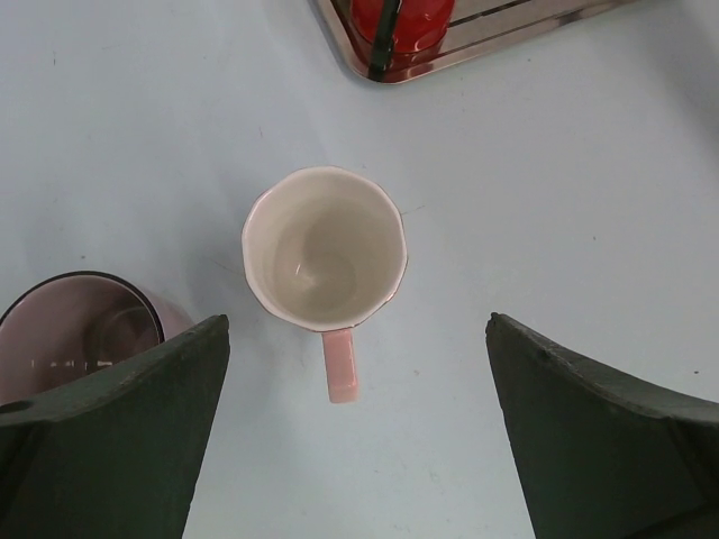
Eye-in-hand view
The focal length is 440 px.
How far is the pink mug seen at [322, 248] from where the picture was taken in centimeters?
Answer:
31.2 cm
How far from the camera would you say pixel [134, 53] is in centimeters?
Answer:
35.1 cm
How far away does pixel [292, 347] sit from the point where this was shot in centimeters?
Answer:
31.6 cm
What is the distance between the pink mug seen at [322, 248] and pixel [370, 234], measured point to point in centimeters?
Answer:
6.4 cm
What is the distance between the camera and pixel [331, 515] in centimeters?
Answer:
29.7 cm
